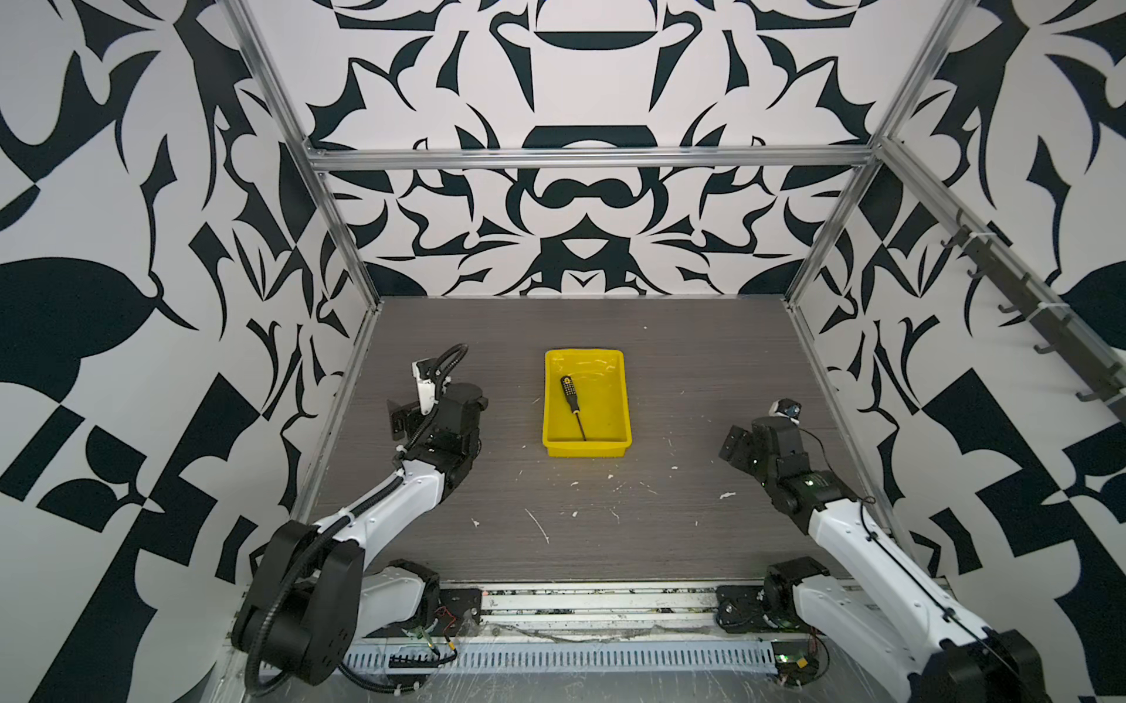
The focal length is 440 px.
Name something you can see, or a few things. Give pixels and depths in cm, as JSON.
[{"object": "black yellow screwdriver", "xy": [568, 385], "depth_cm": 101.8}, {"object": "yellow plastic bin", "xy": [599, 376], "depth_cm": 107.0}, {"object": "aluminium cage frame", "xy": [885, 154], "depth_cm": 89.8}]
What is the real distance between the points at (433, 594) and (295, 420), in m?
0.508
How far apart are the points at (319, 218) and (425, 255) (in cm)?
25.4
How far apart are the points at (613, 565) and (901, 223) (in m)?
0.876
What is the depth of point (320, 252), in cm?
104.5
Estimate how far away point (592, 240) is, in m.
1.142
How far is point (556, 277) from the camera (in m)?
1.229
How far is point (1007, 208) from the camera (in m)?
0.701
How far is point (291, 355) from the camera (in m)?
0.930
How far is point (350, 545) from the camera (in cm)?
43.9
